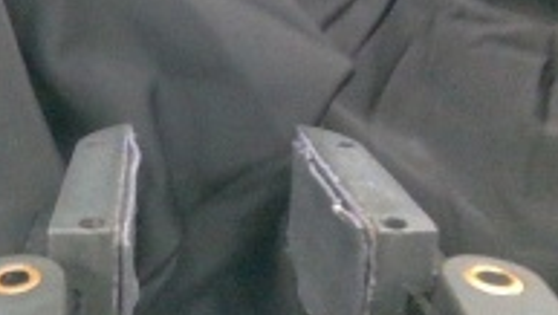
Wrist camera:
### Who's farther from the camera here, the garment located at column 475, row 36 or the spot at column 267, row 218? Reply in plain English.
The garment located at column 475, row 36 is the more distant one.

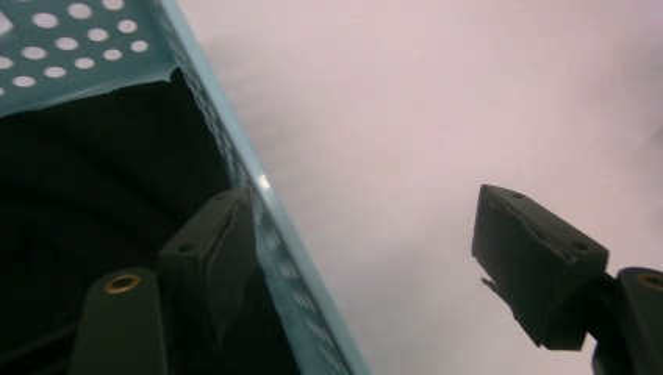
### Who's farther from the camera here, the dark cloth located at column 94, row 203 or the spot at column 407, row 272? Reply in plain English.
The spot at column 407, row 272 is the more distant one.

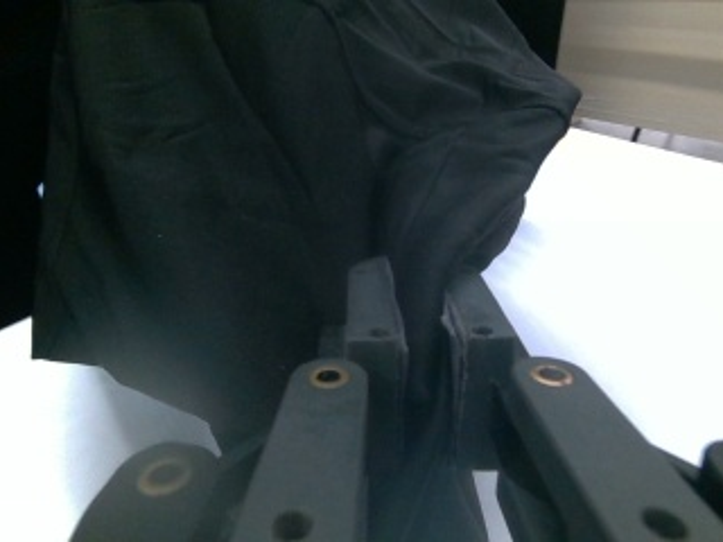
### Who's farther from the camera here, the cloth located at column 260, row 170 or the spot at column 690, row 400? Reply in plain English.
The spot at column 690, row 400 is the more distant one.

